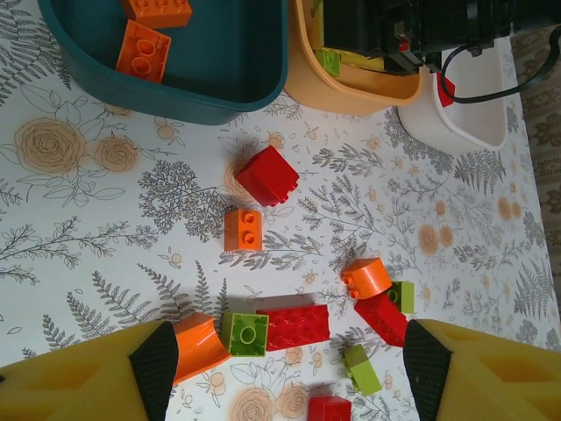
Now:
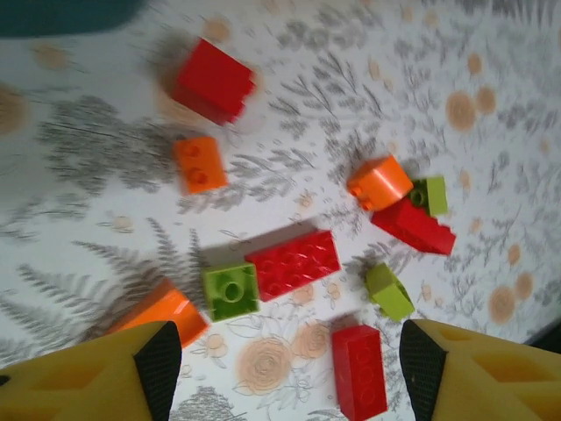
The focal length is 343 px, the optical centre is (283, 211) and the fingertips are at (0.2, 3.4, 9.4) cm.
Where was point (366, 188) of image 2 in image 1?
[357, 279]
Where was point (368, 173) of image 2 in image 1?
[359, 268]
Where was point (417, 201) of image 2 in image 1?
[392, 298]
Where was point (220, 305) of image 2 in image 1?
[235, 344]
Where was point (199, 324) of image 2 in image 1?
[213, 357]
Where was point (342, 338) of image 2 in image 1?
[320, 402]
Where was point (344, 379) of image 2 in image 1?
out of view
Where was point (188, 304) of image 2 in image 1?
[211, 336]
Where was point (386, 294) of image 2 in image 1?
[362, 368]
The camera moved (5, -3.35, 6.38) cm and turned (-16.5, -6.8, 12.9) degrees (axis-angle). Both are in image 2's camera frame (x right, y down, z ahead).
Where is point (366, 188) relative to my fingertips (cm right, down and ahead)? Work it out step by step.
In image 1: (357, 279)
Lens distortion: small
With the camera's turn undone = (357, 279) rotated by (16.5, 6.8, -12.9) degrees = (403, 157)
Parallax in x = 403 - 366 = 37 px
Pixels from centre = 403 - 283 = 120 px
Depth = (focal length · move right - pixels from centre · move ahead) / parallax = (343 · 5 - 120 · 6.38) / 37 = (1715 - 765.6) / 37 = 949.4 / 37 = 25.7 cm
Right of the camera = (x - centre x) · depth / focal length = (366 - 283) · 25.7 / 343 = 6.2 cm
Down from the camera = (y - centre y) · depth / focal length = (188 - 211) · 25.7 / 343 = -1.7 cm
Offset = (right, down, depth) - fingertips = (6.2, -1.7, 25.7) - (0.2, 3.4, 9.4) = (6.0, -5.1, 16.3) cm
Would closing now pinch that exact spot? no
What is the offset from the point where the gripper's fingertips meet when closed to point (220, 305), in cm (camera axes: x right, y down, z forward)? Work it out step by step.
In image 1: (235, 344)
Lens distortion: small
With the camera's turn undone = (235, 344) rotated by (16.5, 6.8, -12.9) degrees = (296, 242)
Parallax in x = 296 - 220 = 76 px
Pixels from centre = 296 - 283 = 13 px
Depth = (focal length · move right - pixels from centre · move ahead) / parallax = (343 · 5 - 13 · 6.38) / 76 = (1715 - 82.94) / 76 = 1632.06 / 76 = 21.5 cm
Right of the camera = (x - centre x) · depth / focal length = (220 - 283) · 21.5 / 343 = -3.9 cm
Down from the camera = (y - centre y) · depth / focal length = (305 - 211) · 21.5 / 343 = 5.9 cm
Offset = (right, down, depth) - fingertips = (-3.9, 5.9, 21.5) - (0.2, 3.4, 9.4) = (-4.1, 2.5, 12.1) cm
Would closing now pinch that exact spot? no
